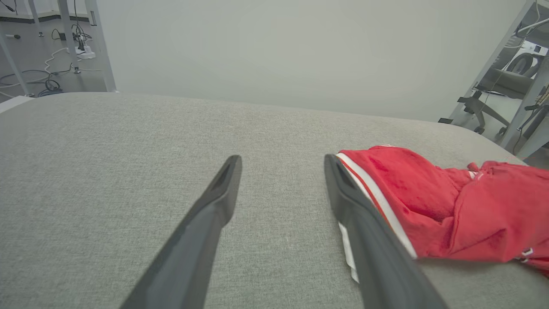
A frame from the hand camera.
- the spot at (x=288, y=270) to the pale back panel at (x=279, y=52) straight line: 56.4 centimeters.
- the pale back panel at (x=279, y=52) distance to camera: 59.6 centimeters.
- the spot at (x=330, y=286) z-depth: 17.4 centimeters.
